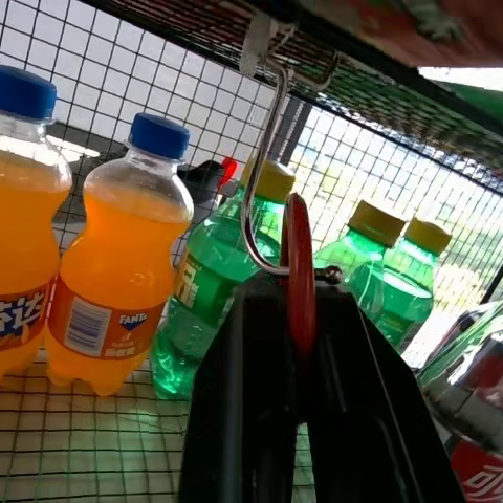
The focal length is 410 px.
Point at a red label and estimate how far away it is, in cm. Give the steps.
Location: (101, 332)
Edge pixels: (50, 311), (152, 336)
Size in pixels = sqrt((152 - 50)**2 + (336 - 311)**2) = 105 px
True size ~ 5.6 cm
Depth = focal length * true size / size in pixels = 410 * 5.6 / 105 = 21.9 cm
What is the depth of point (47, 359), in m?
0.245
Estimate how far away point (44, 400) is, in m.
0.225
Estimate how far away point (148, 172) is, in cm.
21.0
